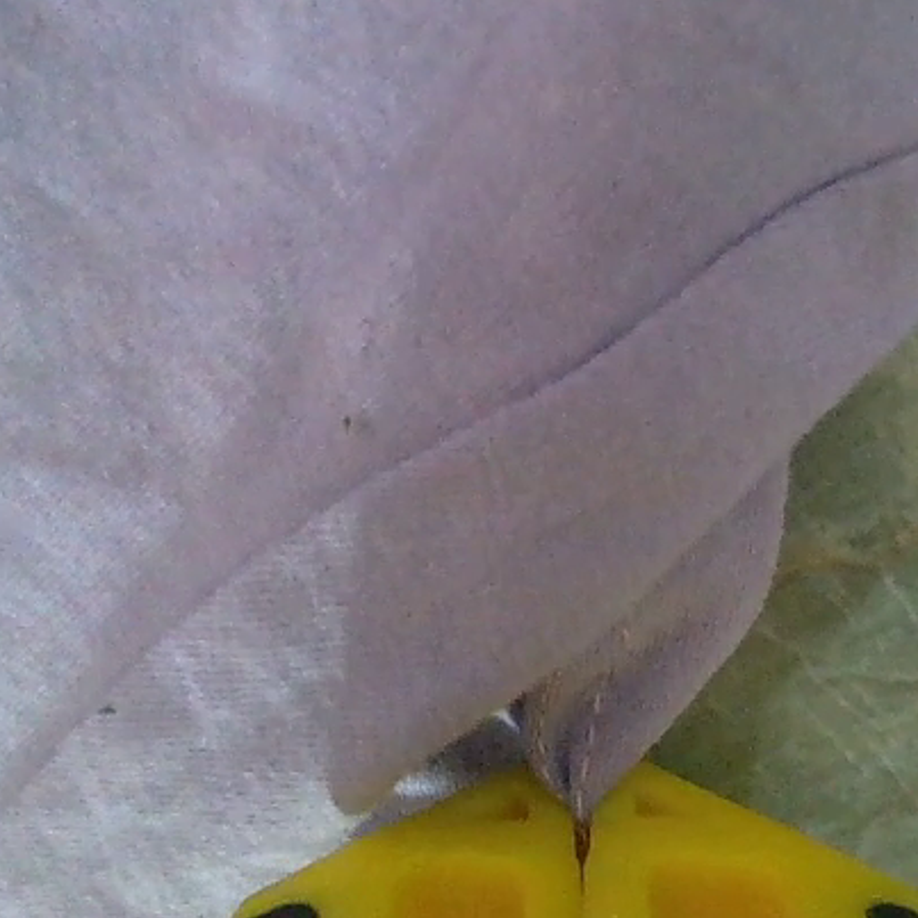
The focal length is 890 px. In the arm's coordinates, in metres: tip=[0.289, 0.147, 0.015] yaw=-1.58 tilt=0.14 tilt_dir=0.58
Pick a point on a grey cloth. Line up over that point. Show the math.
Grey cloth: at (365, 310)
Spot straight below the gripper: (594, 801)
Offset right in the picture ≈ -0.019 m
Offset up in the picture ≈ 0.053 m
Picture right, in the arm's axes = (cos(yaw), sin(yaw)) = (cos(-1.58), sin(-1.58)) = (-0.009, -1.000)
Picture up, in the arm's axes = (-sin(yaw), cos(yaw)) = (1.000, -0.009)
Move = offset right × picture right + offset up × picture up = -0.019 × (-0.009, -1.000) + 0.053 × (1.000, -0.009) = (0.053, 0.019) m
Goal = tip + move = (0.289, 0.147) + (0.053, 0.019) = (0.342, 0.166) m
Distance to move = √(0.053² + 0.019²) = 0.056 m
Lined up before moving (within 0.02 m)? 0.056 ≥ 0.02, so no
